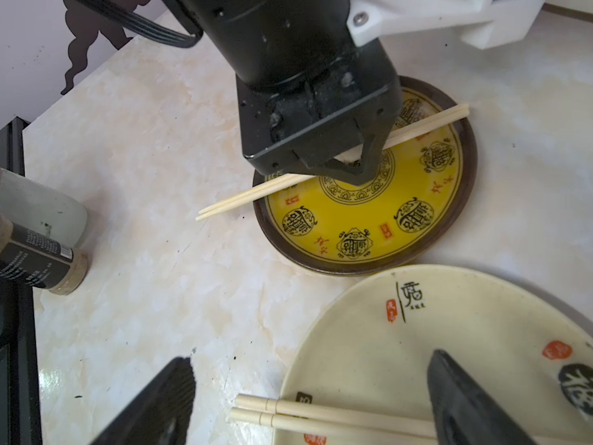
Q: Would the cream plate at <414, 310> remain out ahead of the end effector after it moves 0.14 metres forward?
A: no
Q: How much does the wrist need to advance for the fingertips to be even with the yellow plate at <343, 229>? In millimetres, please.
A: 112 millimetres
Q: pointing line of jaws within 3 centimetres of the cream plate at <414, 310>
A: no
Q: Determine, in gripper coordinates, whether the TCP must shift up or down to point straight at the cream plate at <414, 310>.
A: down
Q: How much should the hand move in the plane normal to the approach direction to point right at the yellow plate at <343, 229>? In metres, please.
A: right: 0.021 metres and down: 0.023 metres
